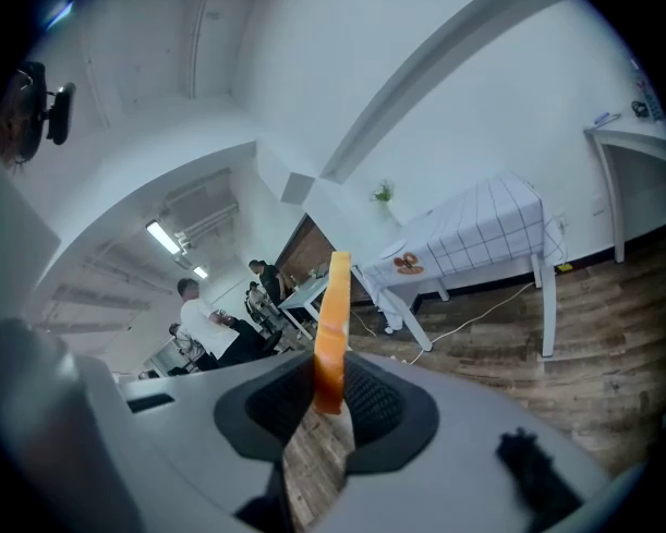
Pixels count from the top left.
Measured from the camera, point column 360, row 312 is 2.1 m away.
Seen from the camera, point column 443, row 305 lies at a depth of 1.2 m.
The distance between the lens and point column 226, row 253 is 5.3 m.
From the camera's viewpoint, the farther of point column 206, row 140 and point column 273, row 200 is point column 273, row 200.
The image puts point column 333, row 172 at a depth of 1.3 m.
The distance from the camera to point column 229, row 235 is 4.5 m.
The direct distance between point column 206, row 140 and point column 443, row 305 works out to 2.5 m.
